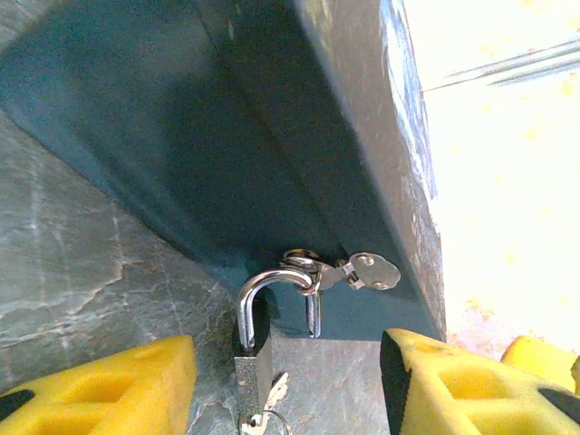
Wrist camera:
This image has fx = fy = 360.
Would the shackle at (x=263, y=283) be farther from the viewpoint than the spot at pixel (x=519, y=74)? Reply YES or NO. NO
What depth does the camera see the padlock at (x=251, y=386) at? Give it in centimetres. Answer in a sentence. From the viewpoint of this photo, the padlock at (x=251, y=386) is 11.9 cm away.
What's the distance from my viewpoint to the spot at pixel (x=151, y=186)? Give it in centimetres. Answer in a sentence. As far as I can tell, the spot at pixel (x=151, y=186) is 9.1 cm from the camera.
Looking at this photo, is the spot at pixel (x=282, y=163) farther from the camera than the spot at pixel (x=565, y=178)? Reply YES or NO. NO
Is the spot at pixel (x=235, y=117) nearer than 10 cm to the camera or not? Reply YES or NO. YES
depth from camera for the spot at pixel (x=16, y=365)
Give it in centimetres. Answer in a sentence. Looking through the camera, the spot at pixel (x=16, y=365) is about 7.7 cm away.
Tell me the distance between the camera and the spot at pixel (x=471, y=305). Give it in centimetres. Answer in a sentence. The z-distance from the camera to the spot at pixel (x=471, y=305) is 59.7 cm.
